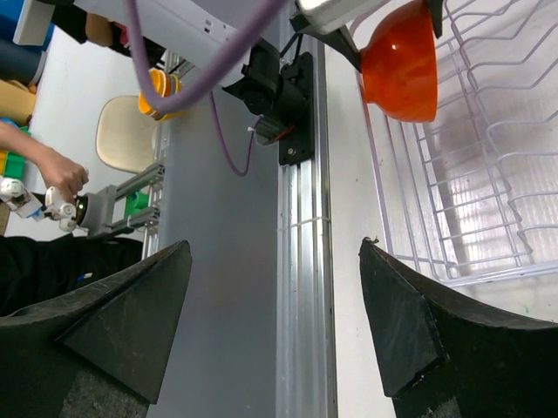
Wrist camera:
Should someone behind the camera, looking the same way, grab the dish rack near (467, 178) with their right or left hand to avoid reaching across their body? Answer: Right.
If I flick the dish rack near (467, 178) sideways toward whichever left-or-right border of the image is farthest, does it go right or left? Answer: Left.
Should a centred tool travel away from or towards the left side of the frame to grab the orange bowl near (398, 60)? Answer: Away from.
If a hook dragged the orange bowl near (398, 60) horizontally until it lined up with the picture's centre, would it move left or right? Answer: Left.
